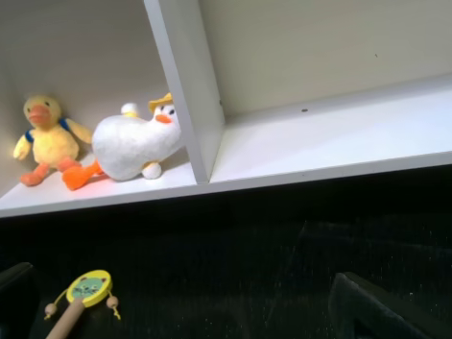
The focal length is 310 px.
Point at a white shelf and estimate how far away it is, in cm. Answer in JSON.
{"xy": [344, 114], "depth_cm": 32.4}
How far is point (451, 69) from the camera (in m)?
0.331
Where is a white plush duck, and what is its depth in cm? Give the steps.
Position in the image: (130, 144)
Edges: (112, 116), (128, 178)
Size in the image = √((128 − 112)² + (178 − 116)²) = 64 px
Real size ≈ 6.6 cm
Depth = focal length × real size ÷ size in the image = 310 × 6.6 ÷ 64 = 32.0 cm
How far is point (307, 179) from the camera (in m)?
0.261
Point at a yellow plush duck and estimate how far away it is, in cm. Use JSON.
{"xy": [48, 137], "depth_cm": 39.4}
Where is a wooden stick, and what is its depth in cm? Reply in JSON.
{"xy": [81, 298], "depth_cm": 32.1}
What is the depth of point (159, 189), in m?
0.300
